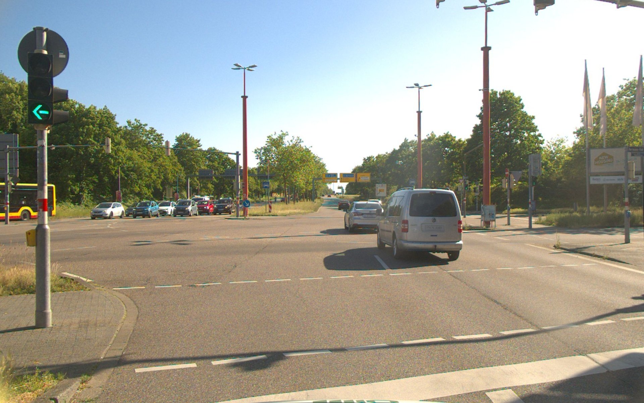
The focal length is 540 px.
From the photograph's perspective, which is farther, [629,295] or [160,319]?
[629,295]

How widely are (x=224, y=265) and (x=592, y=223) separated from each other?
1003 inches

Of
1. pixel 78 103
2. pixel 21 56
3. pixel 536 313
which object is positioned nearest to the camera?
pixel 21 56

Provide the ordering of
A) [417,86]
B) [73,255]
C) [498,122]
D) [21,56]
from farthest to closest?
1. [498,122]
2. [417,86]
3. [73,255]
4. [21,56]

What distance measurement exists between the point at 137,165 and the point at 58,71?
74.0 meters

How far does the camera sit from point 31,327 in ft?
21.7

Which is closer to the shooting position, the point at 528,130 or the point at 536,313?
the point at 536,313

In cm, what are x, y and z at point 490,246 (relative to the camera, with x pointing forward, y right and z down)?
(1843, 556, 156)

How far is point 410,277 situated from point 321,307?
3555 millimetres

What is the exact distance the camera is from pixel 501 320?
23.0ft

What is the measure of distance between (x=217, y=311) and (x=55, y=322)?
6.76 feet

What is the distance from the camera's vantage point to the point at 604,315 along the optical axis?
747cm

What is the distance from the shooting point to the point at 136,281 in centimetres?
1048

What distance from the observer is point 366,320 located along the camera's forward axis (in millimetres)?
7086

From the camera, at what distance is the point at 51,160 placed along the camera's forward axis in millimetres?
60803

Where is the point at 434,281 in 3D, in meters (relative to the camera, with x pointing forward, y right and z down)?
(10.67, 2.11, 1.56)

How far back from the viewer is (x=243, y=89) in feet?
157

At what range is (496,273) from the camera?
38.7ft

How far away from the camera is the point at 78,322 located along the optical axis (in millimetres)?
6918

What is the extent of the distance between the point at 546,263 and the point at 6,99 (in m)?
81.7

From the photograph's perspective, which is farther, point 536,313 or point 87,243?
point 87,243

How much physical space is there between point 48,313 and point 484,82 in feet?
96.9

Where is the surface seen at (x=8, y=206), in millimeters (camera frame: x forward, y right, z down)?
(40549, -23867, 580)
